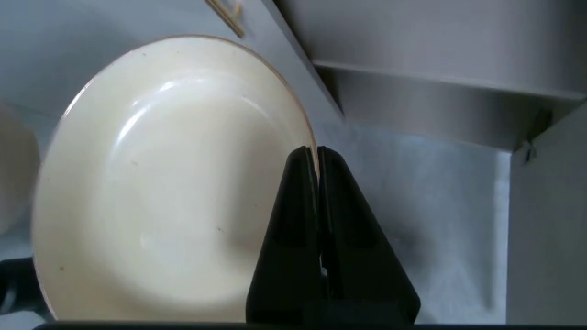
The camera sees the spot at 376,199 at a depth of 84.6cm.
Checking the spot at 401,192 against the spot at 552,287, the farther from the camera turns out to be the spot at 401,192.
Measured from the camera, the spot at 480,158 is 77.4cm away.
The segment joining the spot at 552,287 and the spot at 416,118 has a length of 43.3cm.
